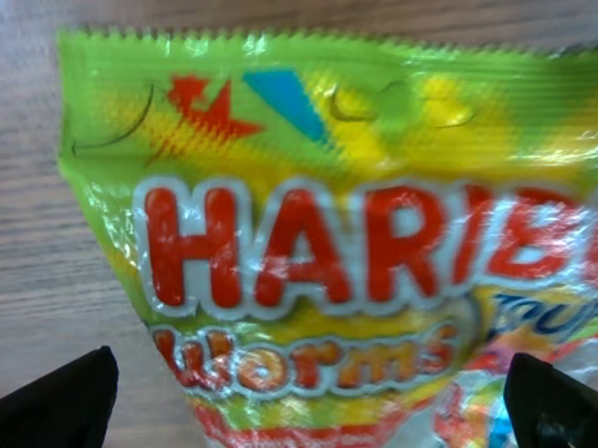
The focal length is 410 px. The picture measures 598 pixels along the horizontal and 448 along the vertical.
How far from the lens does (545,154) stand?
7.8cm

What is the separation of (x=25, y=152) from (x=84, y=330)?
55 millimetres

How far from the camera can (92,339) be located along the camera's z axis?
121 millimetres

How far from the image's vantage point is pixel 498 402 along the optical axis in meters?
0.12

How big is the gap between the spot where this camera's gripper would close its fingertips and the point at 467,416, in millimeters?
63

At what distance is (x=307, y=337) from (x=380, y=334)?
15 mm

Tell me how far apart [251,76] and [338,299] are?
0.05 meters

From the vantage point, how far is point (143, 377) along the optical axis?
13.0 centimetres

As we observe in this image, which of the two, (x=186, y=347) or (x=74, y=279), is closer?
(x=186, y=347)

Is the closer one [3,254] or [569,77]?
[569,77]

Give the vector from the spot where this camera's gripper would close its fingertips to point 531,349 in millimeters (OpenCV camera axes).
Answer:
(56, -3, 5)

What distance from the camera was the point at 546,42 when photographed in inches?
3.24

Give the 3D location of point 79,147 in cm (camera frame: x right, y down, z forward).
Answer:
(-4.2, -1.5, 7.7)

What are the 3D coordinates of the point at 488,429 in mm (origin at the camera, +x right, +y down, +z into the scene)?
(61, 67, 128)

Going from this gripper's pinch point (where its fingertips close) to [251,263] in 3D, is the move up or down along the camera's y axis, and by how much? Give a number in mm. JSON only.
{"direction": "up", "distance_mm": 27}

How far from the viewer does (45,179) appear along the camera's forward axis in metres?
0.10

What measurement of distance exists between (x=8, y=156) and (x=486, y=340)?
0.386ft

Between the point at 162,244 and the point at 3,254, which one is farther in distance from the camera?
the point at 3,254

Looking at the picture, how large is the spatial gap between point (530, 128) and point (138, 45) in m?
0.08

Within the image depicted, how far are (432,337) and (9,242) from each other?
0.10 m

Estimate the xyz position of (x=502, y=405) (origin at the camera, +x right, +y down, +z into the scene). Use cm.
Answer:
(6.5, 5.7, 12.5)

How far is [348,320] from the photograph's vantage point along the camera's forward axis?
0.256 ft

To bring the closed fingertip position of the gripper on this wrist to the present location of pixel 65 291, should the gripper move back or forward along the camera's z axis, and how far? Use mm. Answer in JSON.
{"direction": "forward", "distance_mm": 17}

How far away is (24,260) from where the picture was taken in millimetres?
107

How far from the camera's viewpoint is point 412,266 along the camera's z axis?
0.08 metres
